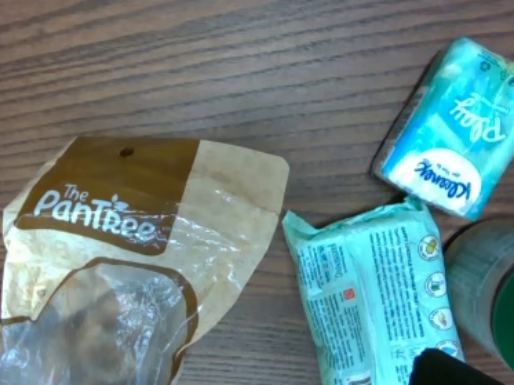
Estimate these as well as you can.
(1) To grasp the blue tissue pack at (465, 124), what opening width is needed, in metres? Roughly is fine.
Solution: 0.05 metres
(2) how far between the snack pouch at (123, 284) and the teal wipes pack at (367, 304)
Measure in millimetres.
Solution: 123 millimetres
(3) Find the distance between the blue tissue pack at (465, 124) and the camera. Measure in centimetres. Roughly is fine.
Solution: 21 centimetres
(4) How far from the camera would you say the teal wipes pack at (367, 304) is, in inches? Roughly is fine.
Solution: 9 inches
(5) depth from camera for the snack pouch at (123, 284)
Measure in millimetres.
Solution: 217 millimetres
